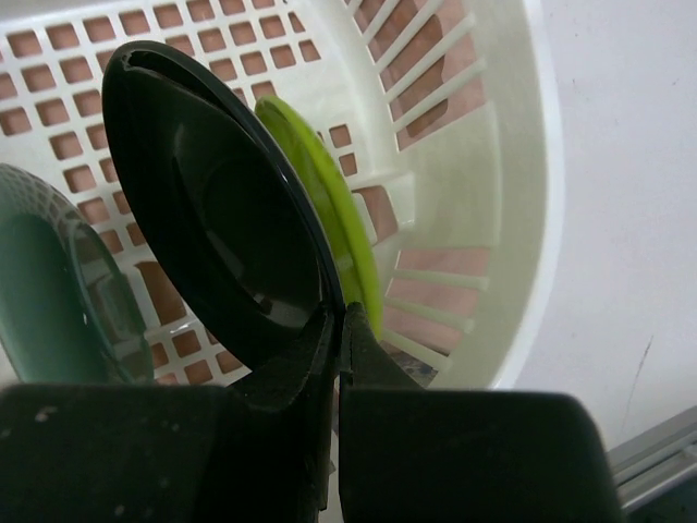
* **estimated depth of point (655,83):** 418 mm
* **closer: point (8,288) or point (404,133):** point (8,288)
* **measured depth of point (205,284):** 204 mm
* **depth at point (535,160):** 190 mm
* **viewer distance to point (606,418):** 400 mm
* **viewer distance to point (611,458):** 404 mm
